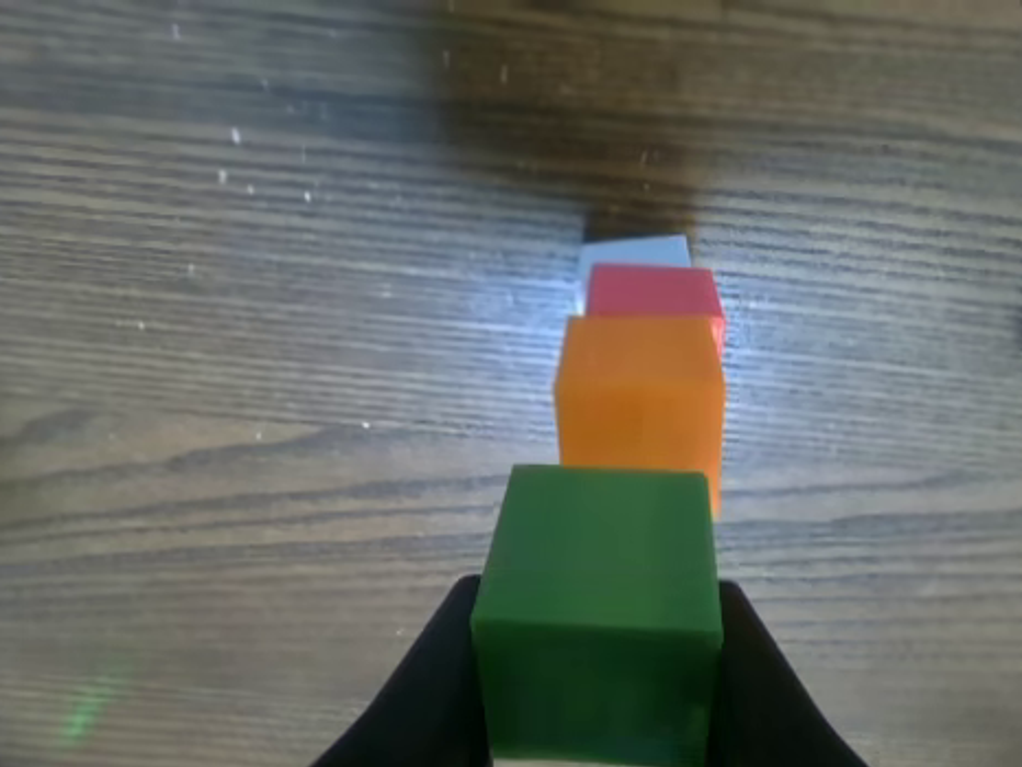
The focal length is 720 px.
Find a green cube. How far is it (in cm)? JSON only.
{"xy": [595, 614], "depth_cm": 7.9}
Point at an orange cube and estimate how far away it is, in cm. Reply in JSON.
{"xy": [639, 380], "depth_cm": 11.1}
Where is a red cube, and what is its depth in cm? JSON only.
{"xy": [634, 292], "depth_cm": 13.9}
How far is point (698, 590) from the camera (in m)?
0.08
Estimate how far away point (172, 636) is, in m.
0.26
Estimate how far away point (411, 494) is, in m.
0.22
